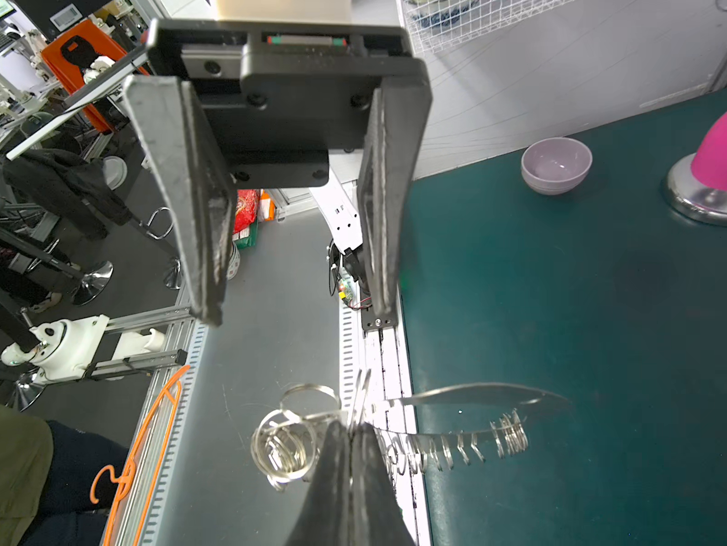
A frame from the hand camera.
[request] How far away does the spot at pixel (248, 34) sit from the point where this was shot? In centimetres, please.
[reply] Roughly 11.7 cm
[request] quick q: the spot at pixel (711, 81) farther from cam than the spot at pixel (90, 197)?
[reply] No
[request] How far does the camera sit from the spot at pixel (516, 102)? In centimetres, please.
[reply] Roughly 69.8 cm
[request] 50 cm: is the spot at pixel (608, 211) farther than that from the camera?
[reply] Yes
